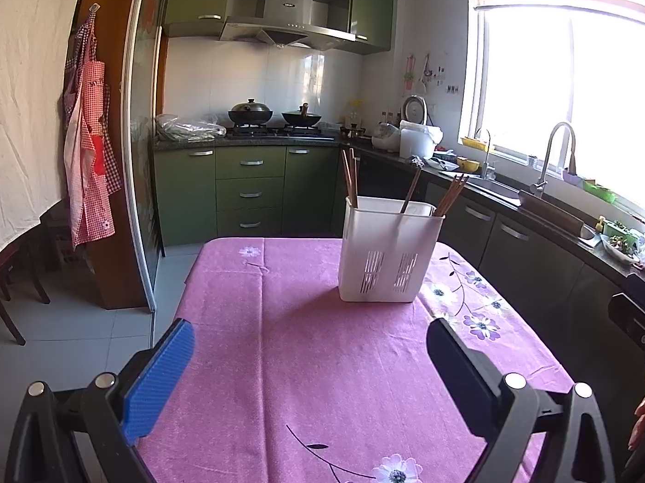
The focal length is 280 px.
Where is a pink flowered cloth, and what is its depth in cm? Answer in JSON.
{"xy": [311, 415], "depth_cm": 26.1}
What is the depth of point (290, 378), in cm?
30.5
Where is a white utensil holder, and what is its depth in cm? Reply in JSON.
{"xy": [388, 245], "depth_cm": 39.5}
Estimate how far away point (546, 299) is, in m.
0.699
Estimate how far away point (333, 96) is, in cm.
229.2
